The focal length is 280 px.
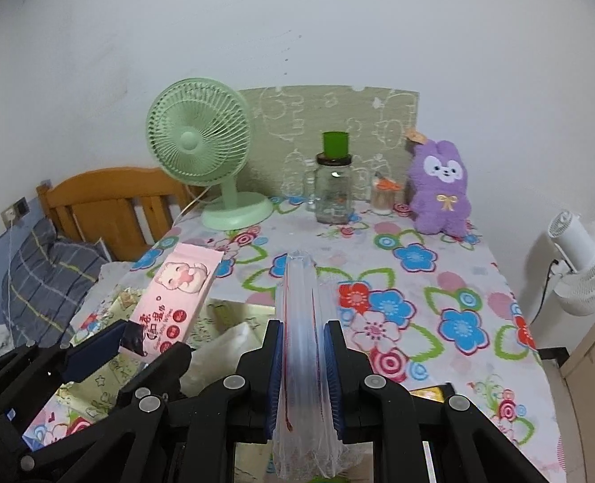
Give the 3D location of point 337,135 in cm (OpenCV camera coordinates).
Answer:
(7.6, -20.4, 49.8)

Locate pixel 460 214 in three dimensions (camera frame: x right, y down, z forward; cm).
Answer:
(33.9, -6.1, 50.1)

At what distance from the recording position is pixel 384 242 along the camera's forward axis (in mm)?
512

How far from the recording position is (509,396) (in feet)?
0.711

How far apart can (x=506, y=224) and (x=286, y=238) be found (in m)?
0.623

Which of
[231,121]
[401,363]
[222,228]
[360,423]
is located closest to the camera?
[360,423]

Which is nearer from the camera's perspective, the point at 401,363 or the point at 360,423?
the point at 360,423

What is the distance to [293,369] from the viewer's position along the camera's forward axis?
0.109m

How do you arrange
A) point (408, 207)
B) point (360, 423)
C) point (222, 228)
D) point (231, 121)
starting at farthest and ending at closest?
point (408, 207) > point (222, 228) > point (231, 121) > point (360, 423)

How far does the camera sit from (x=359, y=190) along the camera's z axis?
67.9 cm

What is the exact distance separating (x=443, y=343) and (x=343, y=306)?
0.151 meters

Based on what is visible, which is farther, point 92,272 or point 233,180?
point 92,272

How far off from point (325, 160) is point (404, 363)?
15.17 inches

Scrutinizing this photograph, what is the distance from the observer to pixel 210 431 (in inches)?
2.14

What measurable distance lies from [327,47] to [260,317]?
0.582 m

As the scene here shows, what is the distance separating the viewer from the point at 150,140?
467mm

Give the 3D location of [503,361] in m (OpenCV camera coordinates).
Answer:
(0.271, 0.152, 0.260)

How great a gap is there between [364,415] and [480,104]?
2.304ft

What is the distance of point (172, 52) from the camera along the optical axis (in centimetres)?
55.1

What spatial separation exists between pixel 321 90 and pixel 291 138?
0.462ft

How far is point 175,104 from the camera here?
1.352 ft

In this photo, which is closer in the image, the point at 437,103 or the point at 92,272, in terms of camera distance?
the point at 437,103

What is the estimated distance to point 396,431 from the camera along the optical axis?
5.3cm
